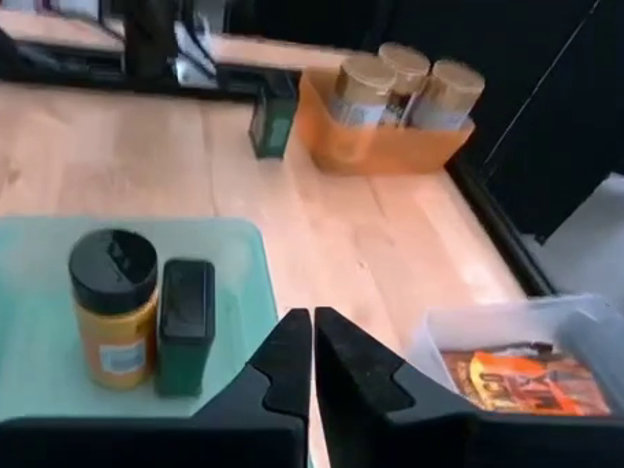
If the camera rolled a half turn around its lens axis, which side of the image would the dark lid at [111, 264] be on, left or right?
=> right
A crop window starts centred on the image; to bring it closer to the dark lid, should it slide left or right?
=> left
